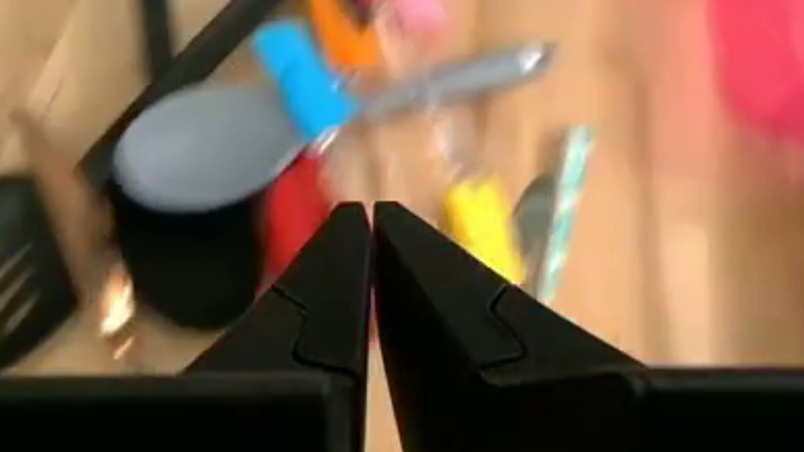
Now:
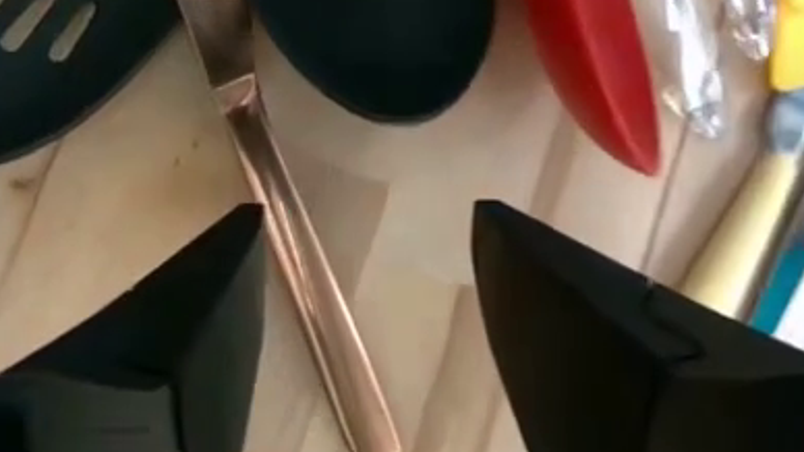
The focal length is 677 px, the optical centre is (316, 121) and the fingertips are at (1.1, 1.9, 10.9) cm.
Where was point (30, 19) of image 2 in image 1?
out of view
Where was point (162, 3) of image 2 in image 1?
[67, 289]
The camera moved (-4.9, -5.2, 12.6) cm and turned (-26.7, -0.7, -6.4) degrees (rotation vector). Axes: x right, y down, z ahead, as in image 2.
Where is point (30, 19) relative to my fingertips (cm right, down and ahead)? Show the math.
Same point in image 1: out of view, so can't triangulate
Depth by eye ≈ 14.9 cm
Right of the camera = (x - centre x) × depth / focal length = (30 - 316) × 14.9 / 677 = -6.3 cm
Down from the camera = (y - centre y) × depth / focal length = (19 - 121) × 14.9 / 677 = -2.2 cm
Offset = (right, down, depth) - fingertips = (-6.3, -2.2, 14.9) - (1.1, 1.9, 10.9) = (-7.4, -4.1, 4.0) cm
Between the fingers? no
